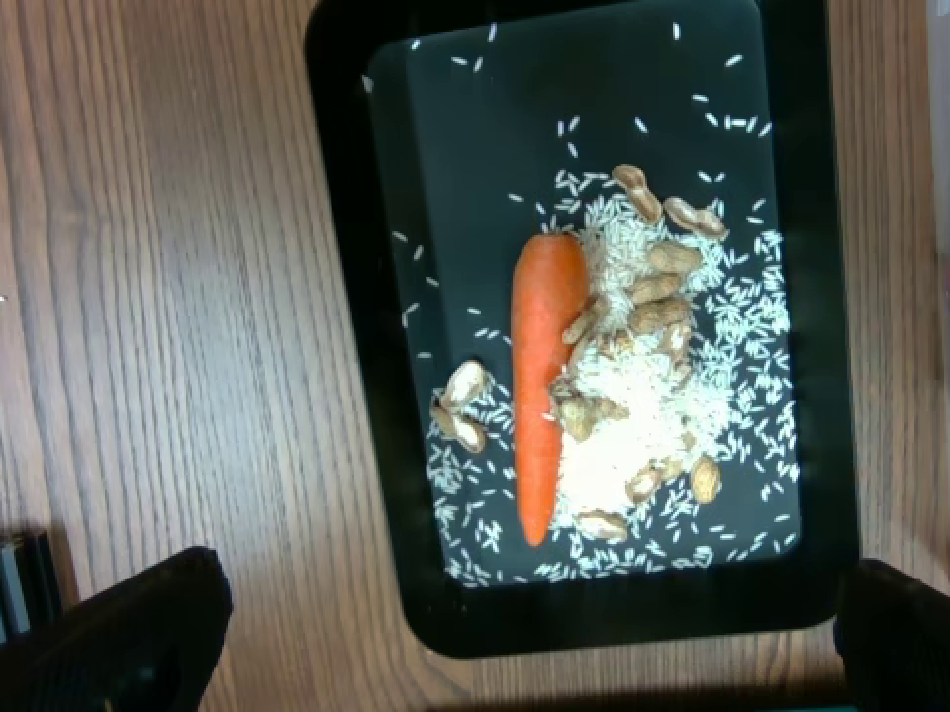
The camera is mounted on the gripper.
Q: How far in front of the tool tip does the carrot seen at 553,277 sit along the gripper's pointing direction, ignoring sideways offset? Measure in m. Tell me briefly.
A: 0.172 metres forward.
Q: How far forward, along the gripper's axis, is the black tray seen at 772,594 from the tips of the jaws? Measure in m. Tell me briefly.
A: It's 0.147 metres.
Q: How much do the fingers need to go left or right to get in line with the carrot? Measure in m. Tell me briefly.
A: For the carrot: 0.008 metres to the right.
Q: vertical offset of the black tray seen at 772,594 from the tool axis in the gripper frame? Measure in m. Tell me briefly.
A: The gripper should go 0.155 metres down.
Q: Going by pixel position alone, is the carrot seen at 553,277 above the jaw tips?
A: Yes.
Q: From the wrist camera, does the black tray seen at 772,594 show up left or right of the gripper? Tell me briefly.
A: Confirmed: right.
